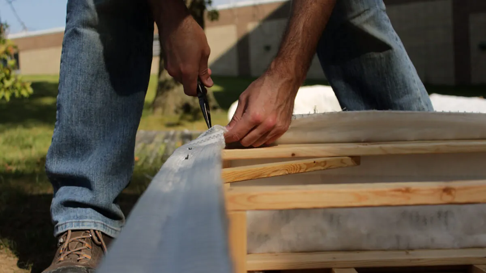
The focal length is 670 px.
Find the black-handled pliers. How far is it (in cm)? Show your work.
Position in the image: (204, 102)
Endpoints: (198, 79), (209, 128)
Span in pixels = sqrt((209 - 198)^2 + (128 - 79)^2) = 50 px
Physical span: about 9.0 cm
Distance = focal length * physical span / span in pixels = 670 * 9.0 / 50 = 120.6 cm
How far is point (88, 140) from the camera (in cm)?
116.8
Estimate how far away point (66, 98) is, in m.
1.164
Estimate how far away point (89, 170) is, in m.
1.146
